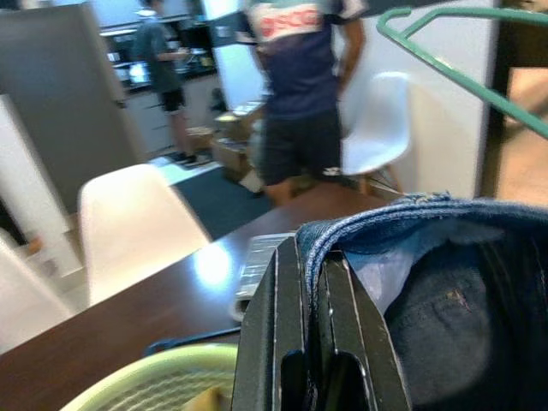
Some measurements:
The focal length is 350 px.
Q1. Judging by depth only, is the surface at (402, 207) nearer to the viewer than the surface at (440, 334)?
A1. yes

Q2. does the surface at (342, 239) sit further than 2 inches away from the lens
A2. yes

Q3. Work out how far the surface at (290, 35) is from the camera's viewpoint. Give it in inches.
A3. approximately 43.1 inches

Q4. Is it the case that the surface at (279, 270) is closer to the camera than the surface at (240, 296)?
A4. yes

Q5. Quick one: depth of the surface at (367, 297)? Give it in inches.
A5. approximately 3.0 inches

